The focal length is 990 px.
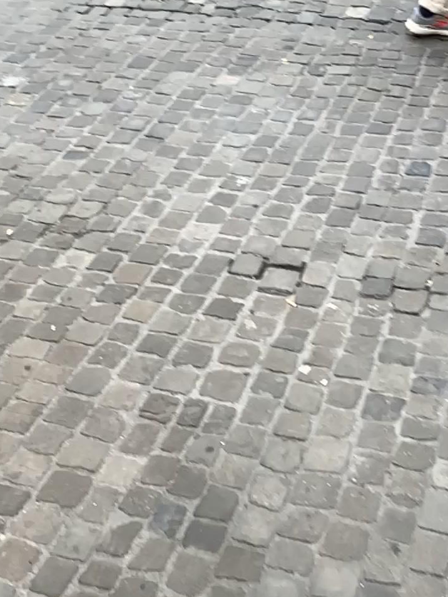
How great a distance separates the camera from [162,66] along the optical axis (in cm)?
418

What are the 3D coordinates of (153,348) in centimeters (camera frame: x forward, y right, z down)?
(272, -19, 13)

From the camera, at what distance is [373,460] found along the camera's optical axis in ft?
7.67

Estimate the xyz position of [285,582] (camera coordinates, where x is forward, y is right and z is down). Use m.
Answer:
(2.09, 0.13, 0.59)

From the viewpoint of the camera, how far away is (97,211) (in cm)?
328

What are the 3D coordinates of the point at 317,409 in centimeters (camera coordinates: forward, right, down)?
(249, 24, 28)

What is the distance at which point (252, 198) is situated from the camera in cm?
329

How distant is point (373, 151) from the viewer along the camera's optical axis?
3.47 m

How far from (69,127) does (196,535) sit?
6.64 feet

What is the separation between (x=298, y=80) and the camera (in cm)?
398

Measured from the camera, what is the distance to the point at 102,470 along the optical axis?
2384 mm

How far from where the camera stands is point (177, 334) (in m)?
2.76

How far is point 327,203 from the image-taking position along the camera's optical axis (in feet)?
10.6
